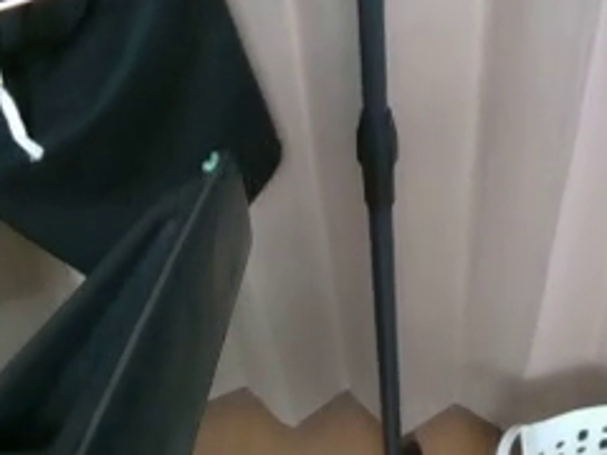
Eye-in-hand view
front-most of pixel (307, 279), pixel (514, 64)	pixel (514, 64)
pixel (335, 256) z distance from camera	4.0 feet
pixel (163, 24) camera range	2.6 feet
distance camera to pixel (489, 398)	4.5 feet
